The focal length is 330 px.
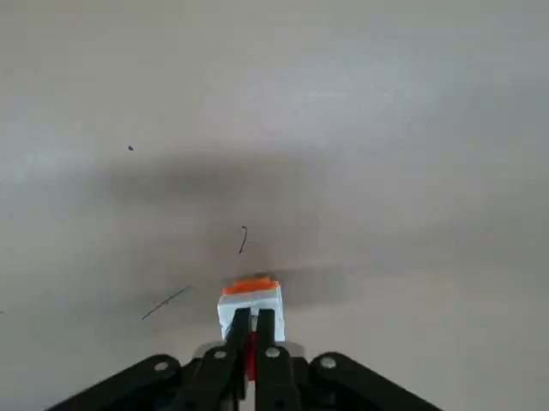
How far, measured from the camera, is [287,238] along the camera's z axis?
23.3 centimetres

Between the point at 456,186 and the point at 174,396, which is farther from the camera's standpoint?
the point at 456,186

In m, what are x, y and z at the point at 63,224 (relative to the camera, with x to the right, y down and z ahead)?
(-0.149, 0.012, 0.231)

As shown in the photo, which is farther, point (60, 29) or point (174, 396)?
point (60, 29)

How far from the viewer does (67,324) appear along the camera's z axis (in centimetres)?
24.6

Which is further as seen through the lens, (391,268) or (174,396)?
(391,268)

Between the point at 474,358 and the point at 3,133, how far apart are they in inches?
14.69

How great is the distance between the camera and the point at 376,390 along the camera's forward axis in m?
0.09

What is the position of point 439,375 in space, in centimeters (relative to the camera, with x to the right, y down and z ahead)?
(12.7, 13.1, 25.5)

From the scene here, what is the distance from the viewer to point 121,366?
253 mm

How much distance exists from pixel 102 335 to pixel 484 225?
28.9 cm

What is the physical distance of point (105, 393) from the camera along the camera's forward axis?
0.09 m

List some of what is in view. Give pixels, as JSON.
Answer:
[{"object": "red button switch", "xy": [250, 306]}]

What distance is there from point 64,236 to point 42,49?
4.85 inches

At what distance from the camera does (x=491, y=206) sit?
0.23 m

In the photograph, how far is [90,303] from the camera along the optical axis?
0.24 meters

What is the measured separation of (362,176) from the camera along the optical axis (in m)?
0.23

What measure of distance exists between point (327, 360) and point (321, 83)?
0.17 meters
